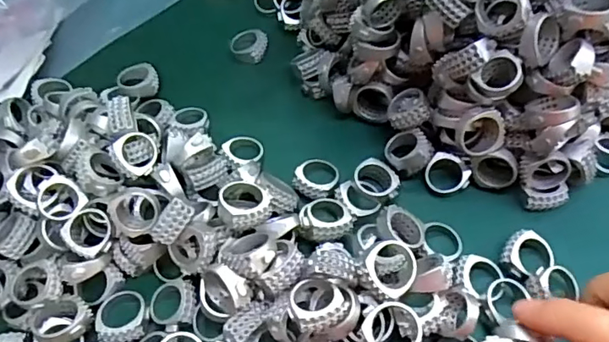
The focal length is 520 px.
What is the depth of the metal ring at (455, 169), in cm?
27.6
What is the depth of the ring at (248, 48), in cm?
33.2
